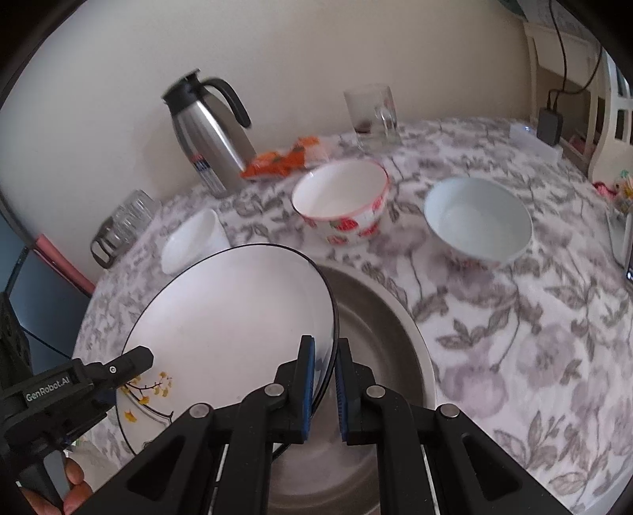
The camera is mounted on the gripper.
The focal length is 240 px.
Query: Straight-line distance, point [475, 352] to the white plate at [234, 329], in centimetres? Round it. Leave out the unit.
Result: 21
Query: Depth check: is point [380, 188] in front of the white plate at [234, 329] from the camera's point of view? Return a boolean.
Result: False
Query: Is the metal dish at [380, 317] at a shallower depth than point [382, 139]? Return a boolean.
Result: True
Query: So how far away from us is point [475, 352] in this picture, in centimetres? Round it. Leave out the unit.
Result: 17
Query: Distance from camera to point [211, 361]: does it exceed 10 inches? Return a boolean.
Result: False
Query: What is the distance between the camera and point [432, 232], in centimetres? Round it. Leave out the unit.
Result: 20
